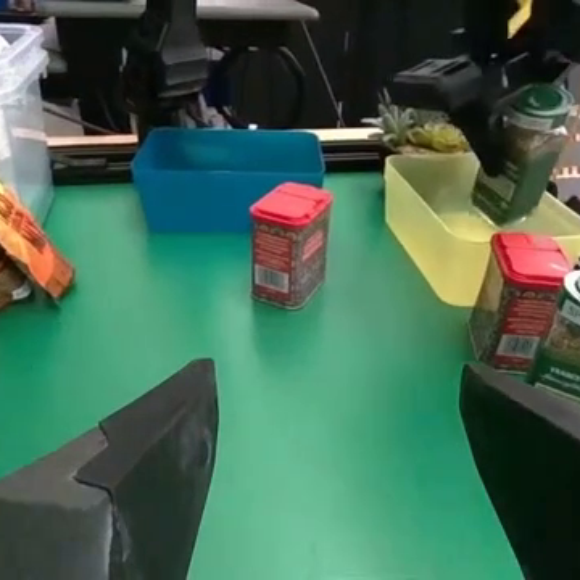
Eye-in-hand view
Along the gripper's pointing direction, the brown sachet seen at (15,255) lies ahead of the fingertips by two hundred sixty-seven millimetres.
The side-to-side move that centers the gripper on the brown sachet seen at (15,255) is two hundred fifteen millimetres left.
